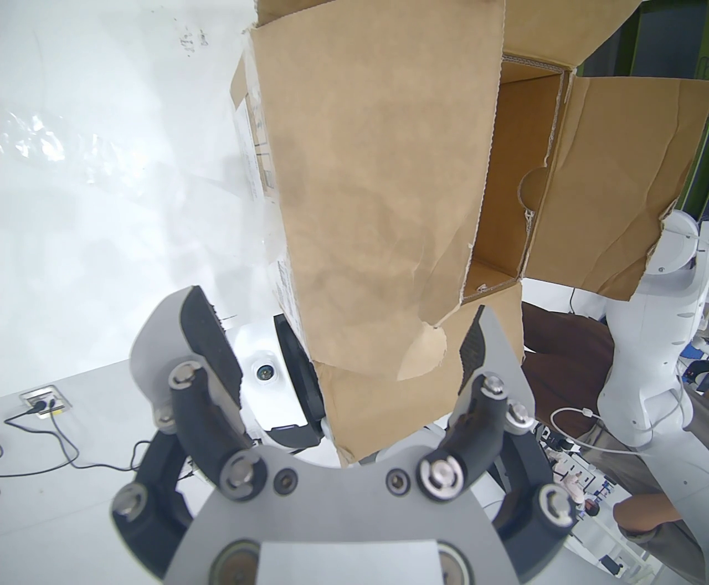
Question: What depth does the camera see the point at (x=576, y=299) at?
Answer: 244.3 cm

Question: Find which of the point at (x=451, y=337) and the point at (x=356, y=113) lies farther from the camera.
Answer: the point at (x=451, y=337)

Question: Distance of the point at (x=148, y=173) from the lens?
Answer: 25.7 cm

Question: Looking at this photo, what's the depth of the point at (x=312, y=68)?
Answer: 10.4 cm

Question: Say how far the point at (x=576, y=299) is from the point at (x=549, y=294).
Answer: 67.0 cm

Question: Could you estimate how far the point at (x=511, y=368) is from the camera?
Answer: 9.4 cm

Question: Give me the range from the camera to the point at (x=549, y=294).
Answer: 209.1 cm

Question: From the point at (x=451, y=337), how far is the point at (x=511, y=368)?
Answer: 21.1 cm

